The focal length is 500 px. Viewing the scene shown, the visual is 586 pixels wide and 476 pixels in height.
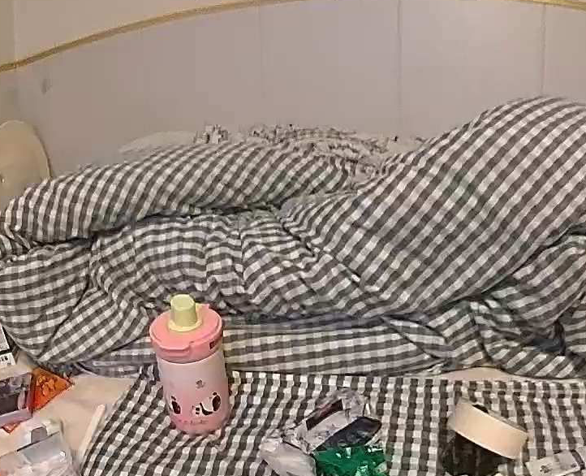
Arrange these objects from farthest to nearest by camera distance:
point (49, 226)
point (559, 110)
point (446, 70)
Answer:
1. point (446, 70)
2. point (49, 226)
3. point (559, 110)

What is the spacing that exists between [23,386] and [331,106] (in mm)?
1078

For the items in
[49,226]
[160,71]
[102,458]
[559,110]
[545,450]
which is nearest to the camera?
[545,450]

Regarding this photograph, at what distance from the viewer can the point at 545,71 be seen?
122.2 cm

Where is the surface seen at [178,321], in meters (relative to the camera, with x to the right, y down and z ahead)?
(-0.127, 0.087, 0.538)

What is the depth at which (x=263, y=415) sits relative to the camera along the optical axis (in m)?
0.581

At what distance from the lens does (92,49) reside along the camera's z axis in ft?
4.992

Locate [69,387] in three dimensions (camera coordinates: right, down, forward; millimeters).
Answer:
(-349, 205, 688)

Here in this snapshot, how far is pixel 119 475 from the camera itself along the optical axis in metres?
0.485

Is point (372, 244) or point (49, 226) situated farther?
point (49, 226)

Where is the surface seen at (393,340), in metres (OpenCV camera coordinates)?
(0.125, 0.128, 0.611)

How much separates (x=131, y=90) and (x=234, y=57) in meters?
0.365

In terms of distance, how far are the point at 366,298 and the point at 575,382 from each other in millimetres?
290

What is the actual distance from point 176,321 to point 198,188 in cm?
21.7

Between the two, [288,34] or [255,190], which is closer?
[255,190]

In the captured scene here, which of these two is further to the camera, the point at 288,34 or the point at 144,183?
the point at 288,34

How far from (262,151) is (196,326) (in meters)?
0.322

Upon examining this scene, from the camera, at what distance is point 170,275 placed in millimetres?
662

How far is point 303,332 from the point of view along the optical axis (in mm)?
632

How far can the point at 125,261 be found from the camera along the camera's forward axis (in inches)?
27.03

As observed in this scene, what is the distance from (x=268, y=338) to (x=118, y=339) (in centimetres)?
21.9

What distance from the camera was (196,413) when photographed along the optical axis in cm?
55.6

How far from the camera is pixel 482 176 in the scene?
1.755ft
